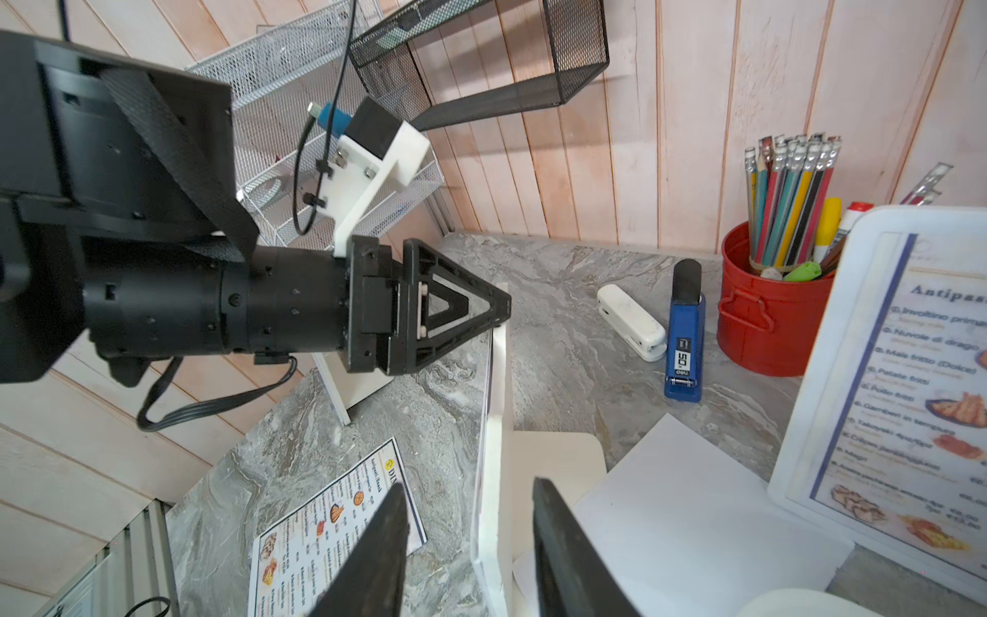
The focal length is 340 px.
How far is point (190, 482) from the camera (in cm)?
59.9
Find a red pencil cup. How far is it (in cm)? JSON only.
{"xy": [769, 311], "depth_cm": 30.3}
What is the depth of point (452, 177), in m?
0.778
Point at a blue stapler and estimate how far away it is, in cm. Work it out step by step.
Pixel: (687, 315)
Endpoints: (682, 400), (688, 259)
Apparent span = √((688 - 682)² + (400 - 259)²) = 141 px
True span ≈ 15.5 cm
Depth = focal length × true span / apparent span = 340 × 15.5 / 141 = 37.4 cm
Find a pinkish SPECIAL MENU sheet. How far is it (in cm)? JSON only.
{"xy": [299, 554], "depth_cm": 40.6}
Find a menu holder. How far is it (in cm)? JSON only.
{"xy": [882, 459], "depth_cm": 21.9}
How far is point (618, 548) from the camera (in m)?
0.296
